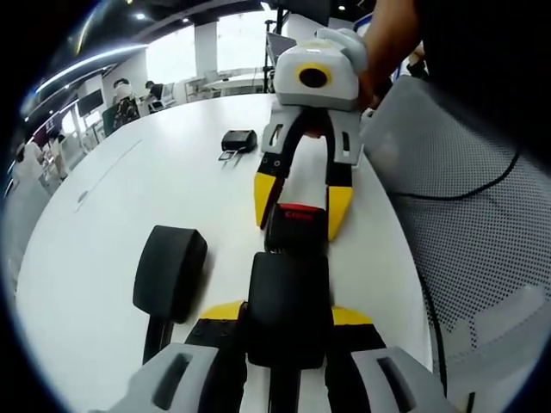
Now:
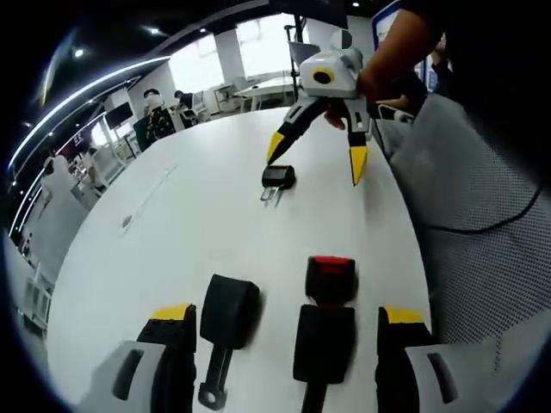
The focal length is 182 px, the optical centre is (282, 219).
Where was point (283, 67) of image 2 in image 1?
[256, 64]
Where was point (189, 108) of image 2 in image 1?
[158, 100]
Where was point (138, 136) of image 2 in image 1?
[105, 125]
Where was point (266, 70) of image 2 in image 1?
[239, 65]
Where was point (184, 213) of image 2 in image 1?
[138, 180]
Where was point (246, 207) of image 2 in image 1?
[202, 169]
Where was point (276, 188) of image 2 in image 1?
[236, 151]
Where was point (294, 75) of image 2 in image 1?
[267, 69]
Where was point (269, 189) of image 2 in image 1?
[228, 151]
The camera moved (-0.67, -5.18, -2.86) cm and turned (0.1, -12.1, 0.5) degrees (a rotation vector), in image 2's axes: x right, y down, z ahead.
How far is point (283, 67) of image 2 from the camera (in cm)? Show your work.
In image 1: (256, 64)
Lens distortion: too large to triangulate
Depth ~ 321.6 cm
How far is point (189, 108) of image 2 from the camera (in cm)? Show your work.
In image 1: (158, 100)
Lens distortion: too large to triangulate
Depth ~ 295.4 cm
